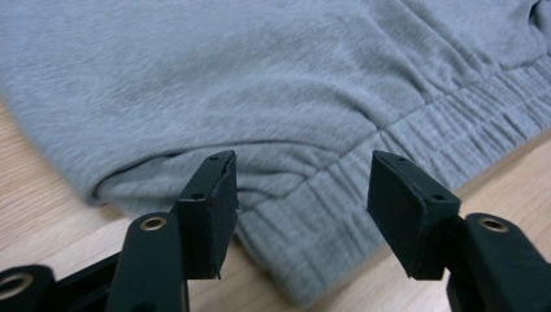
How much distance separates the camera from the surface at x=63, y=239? roughly 113mm
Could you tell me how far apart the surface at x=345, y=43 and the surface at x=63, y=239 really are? roughly 180mm
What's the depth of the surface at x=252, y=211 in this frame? roughly 104mm
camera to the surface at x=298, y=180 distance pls roughly 116mm
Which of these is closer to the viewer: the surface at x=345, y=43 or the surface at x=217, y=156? the surface at x=217, y=156
